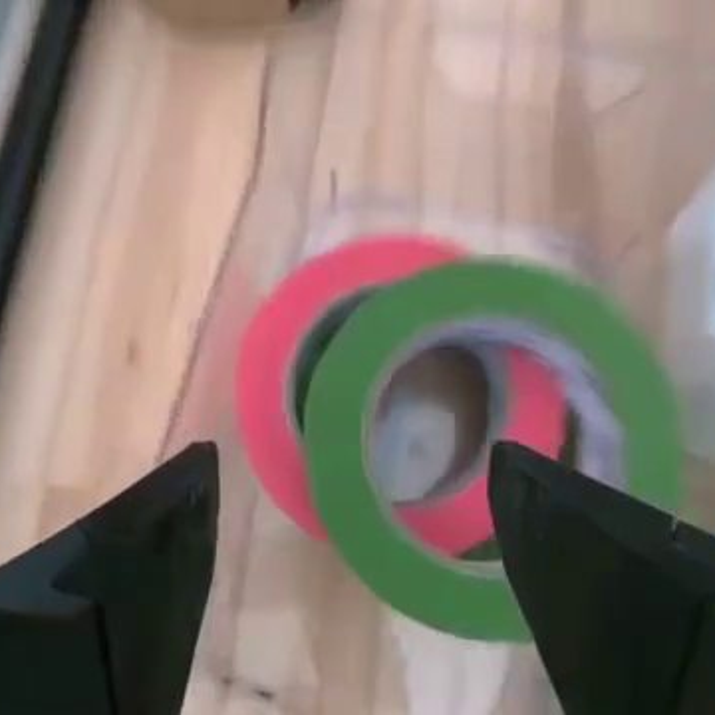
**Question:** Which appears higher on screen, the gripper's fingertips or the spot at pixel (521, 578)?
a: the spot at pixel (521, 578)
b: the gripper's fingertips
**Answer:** b

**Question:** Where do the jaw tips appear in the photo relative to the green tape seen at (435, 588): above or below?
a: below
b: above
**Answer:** b

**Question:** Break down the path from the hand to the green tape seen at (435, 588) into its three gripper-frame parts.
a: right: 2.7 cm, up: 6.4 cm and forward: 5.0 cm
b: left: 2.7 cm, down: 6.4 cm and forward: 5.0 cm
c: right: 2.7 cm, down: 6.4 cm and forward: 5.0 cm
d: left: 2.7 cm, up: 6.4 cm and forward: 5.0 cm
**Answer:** c

